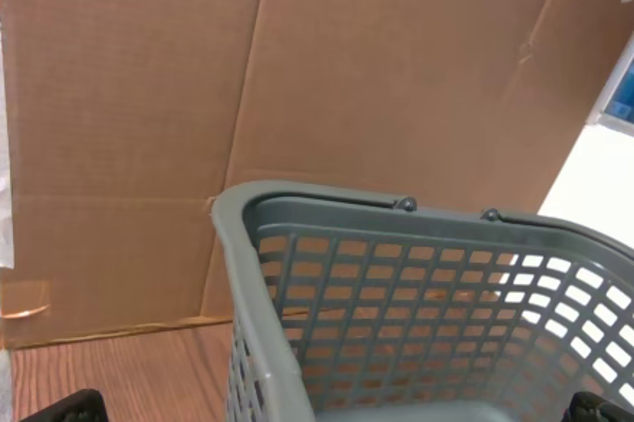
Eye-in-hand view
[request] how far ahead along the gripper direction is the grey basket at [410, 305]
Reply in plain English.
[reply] Ignoring sideways offset, the grey basket at [410, 305] is ahead of the fingertips along the approach axis by 30.7 cm.
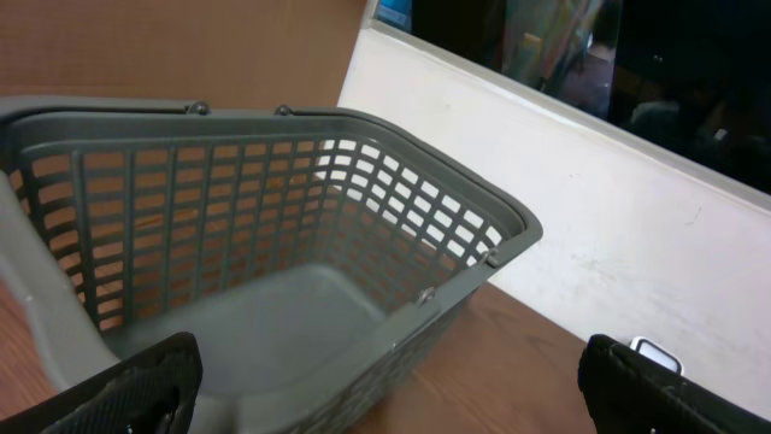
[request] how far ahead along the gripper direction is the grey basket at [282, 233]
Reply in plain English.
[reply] Ignoring sideways offset, the grey basket at [282, 233] is ahead of the fingertips along the approach axis by 38.1 cm.
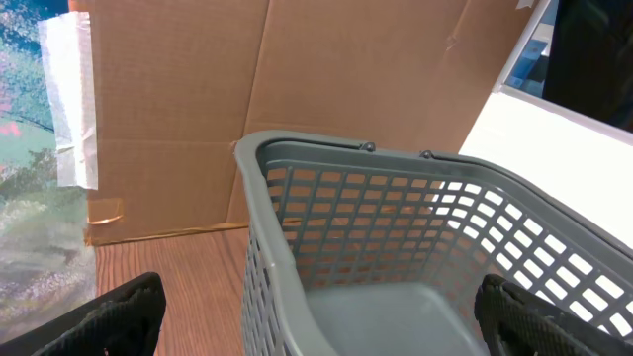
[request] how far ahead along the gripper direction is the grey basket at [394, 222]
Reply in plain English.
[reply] Ignoring sideways offset, the grey basket at [394, 222] is ahead of the fingertips along the approach axis by 32.3 cm.
